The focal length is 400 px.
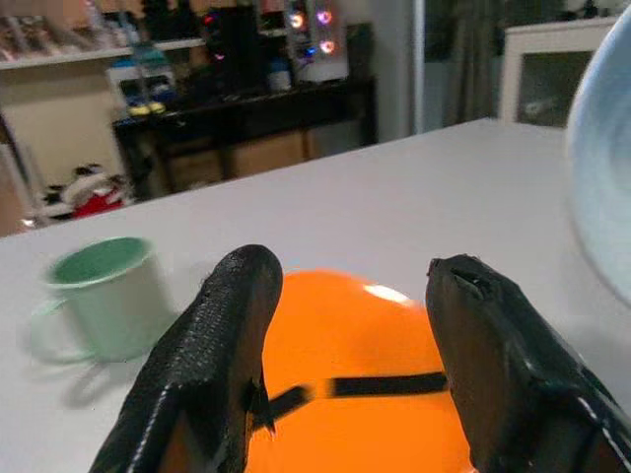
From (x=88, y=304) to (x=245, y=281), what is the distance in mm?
252

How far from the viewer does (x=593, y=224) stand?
0.167 metres

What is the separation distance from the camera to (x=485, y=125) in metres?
0.892

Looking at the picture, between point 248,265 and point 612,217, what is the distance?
0.548 ft

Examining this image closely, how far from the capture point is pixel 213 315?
66 mm

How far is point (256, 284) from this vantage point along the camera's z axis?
7.7 centimetres

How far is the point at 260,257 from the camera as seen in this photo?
0.290 ft

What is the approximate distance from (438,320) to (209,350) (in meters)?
0.057

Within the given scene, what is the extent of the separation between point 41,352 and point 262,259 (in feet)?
1.133

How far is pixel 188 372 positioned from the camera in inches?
2.28

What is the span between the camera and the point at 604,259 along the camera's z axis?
6.27 inches

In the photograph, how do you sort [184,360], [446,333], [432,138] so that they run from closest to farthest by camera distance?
[184,360] → [446,333] → [432,138]

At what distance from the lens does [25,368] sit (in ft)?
1.067

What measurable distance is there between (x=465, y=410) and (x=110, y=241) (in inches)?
13.03

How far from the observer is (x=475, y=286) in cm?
7.6

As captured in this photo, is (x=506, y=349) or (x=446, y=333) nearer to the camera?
(x=506, y=349)

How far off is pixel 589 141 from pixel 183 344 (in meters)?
0.189

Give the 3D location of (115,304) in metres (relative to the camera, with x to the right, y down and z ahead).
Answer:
(-0.144, 0.046, 0.284)

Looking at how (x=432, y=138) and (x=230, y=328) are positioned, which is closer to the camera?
(x=230, y=328)

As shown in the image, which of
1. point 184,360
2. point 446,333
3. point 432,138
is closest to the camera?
point 184,360

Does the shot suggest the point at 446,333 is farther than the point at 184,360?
Yes

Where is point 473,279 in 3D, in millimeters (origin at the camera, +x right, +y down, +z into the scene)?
(30, 8, 78)

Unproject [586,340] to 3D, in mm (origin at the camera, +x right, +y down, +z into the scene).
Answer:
(197, 75, 297)
